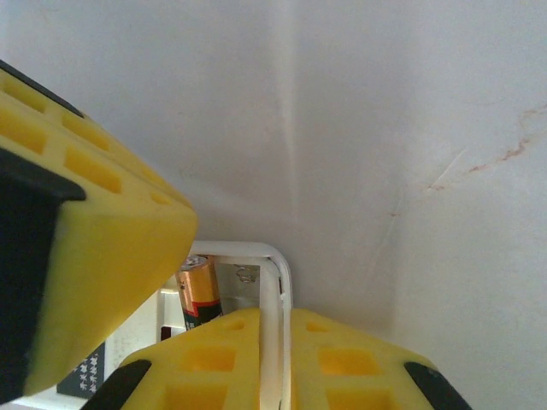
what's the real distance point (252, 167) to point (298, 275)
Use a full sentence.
The Euclidean distance from point (252, 167) to point (298, 275) measures 3.6 cm.
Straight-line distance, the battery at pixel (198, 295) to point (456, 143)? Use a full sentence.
The real-world distance between the battery at pixel (198, 295) and point (456, 143) is approximately 7.5 cm.
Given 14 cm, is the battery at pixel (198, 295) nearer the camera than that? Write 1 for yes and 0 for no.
1
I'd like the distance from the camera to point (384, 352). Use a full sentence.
Relative to the camera, point (384, 352) sits at a depth of 6.7 cm.
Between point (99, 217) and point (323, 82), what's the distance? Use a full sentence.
The direct distance between point (99, 217) and point (323, 82) works out to 7.6 cm.
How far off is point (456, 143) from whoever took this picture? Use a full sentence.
The range from the camera to point (456, 143) is 8.3 cm.
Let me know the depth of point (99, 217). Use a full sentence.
The scene depth at point (99, 217) is 4.6 cm.
